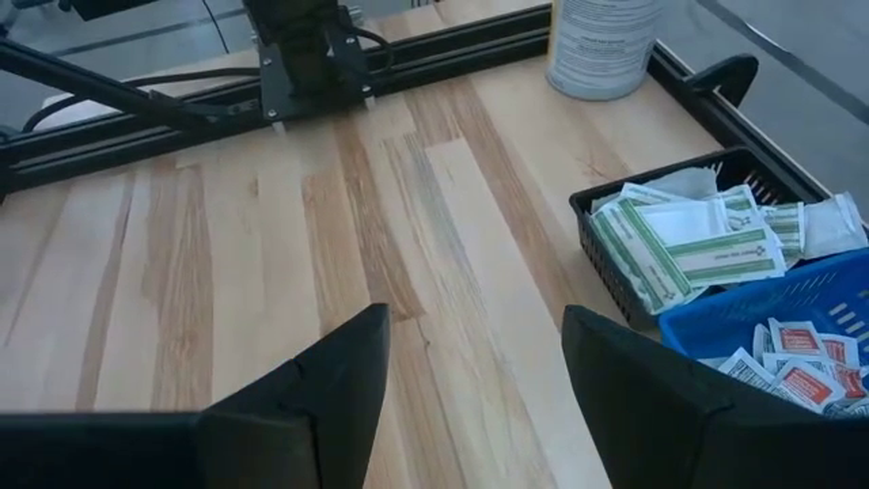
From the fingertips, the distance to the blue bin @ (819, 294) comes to thirty-two centimetres.
